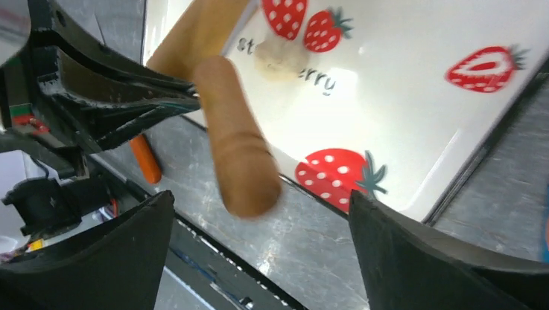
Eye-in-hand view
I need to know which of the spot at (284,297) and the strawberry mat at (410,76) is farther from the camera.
spot at (284,297)

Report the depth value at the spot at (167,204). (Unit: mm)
139

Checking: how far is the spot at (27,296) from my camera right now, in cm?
5.5

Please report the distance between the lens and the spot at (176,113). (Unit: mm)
240

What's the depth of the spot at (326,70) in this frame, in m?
0.280

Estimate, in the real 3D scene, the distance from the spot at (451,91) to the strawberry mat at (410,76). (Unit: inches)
1.2

